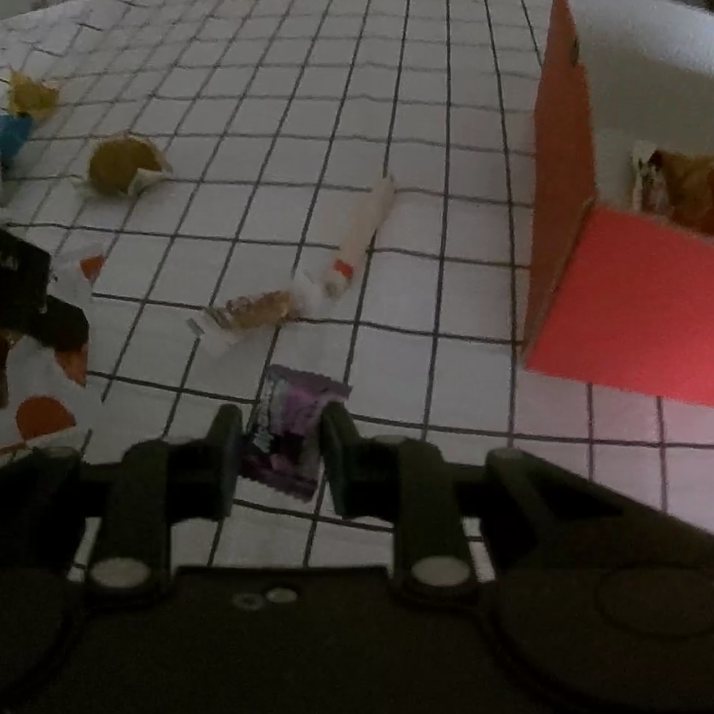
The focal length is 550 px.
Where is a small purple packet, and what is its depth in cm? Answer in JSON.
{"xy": [280, 452], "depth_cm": 12.7}
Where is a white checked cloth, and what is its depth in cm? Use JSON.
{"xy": [280, 95], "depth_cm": 39.6}
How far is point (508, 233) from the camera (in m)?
0.288
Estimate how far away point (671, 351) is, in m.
0.185
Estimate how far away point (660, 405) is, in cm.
21.3
